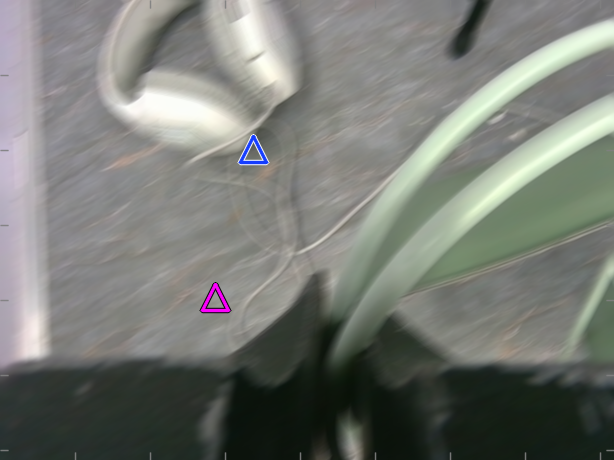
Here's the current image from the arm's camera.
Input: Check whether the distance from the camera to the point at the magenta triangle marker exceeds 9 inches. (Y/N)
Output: Y
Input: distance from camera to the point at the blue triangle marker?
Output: 17.1 inches
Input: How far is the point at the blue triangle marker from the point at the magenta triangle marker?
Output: 6.1 inches
